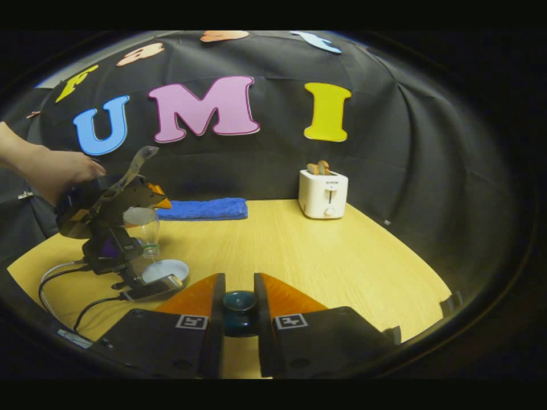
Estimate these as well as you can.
For this image, determine the depth of the pale wooden bench @ [306, 257]. (Unit: metres)
0.344 m.

Estimate the camera's range to the folded blue towel @ [203, 209]. (Unit: metres)
0.554 m.

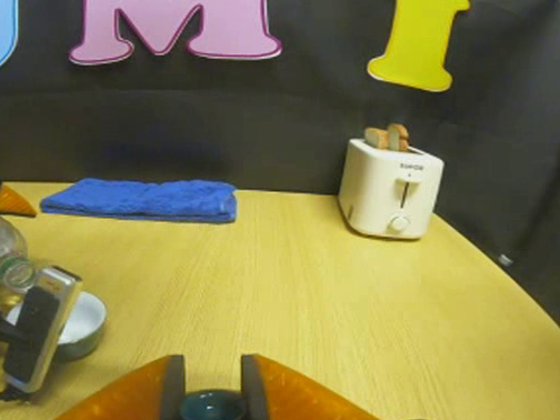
For this image, determine the depth of the table @ [330, 310]. (Unit: metres)
0.328 m.

Estimate the camera's range to the lid @ [211, 411]. (Unit: metres)
0.091 m.

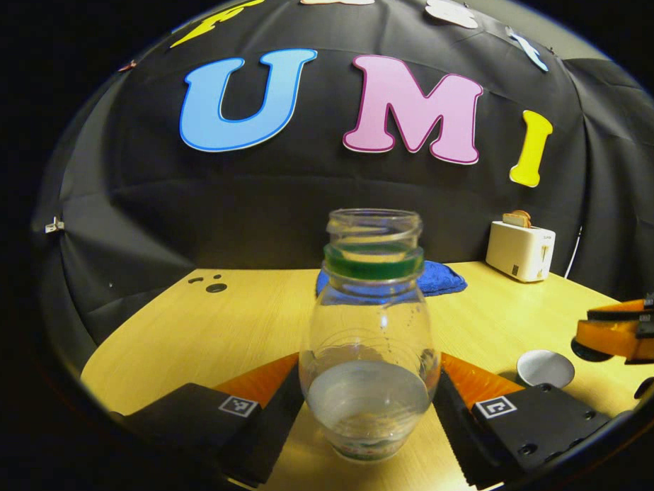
For this image, determine the depth of pixel [318, 171]. (Unit: metres)
0.497 m.

Estimate the camera's range to the pale round teacup @ [546, 367]. (Unit: metres)
0.139 m.

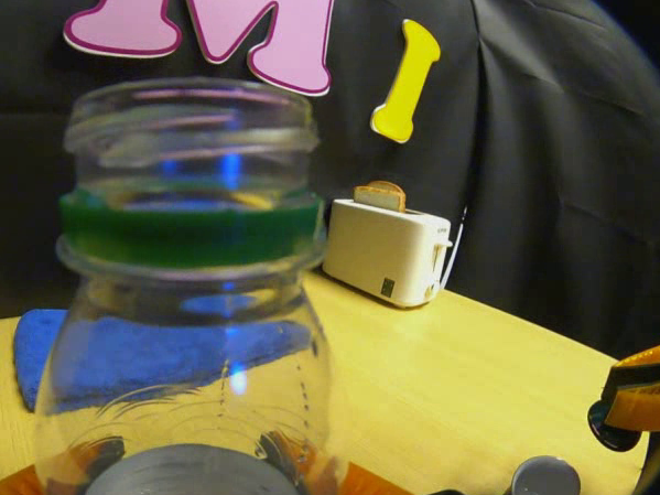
For this image, determine the depth of pixel [19, 159]. (Unit: metres)
0.254 m.

Estimate the camera's range to pixel [6, 461]. (Unit: metres)
0.097 m.

